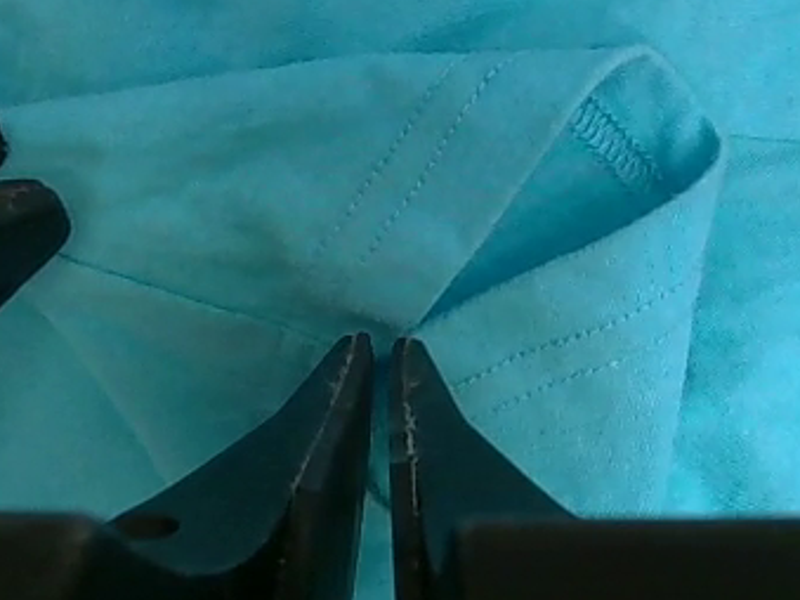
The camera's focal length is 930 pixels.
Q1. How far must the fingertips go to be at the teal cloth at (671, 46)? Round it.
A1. 7 centimetres

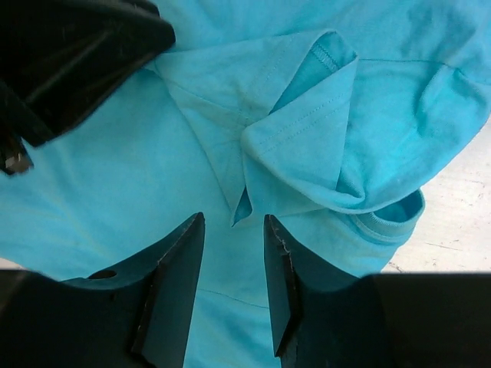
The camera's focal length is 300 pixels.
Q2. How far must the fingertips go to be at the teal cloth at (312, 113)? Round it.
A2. 9 centimetres

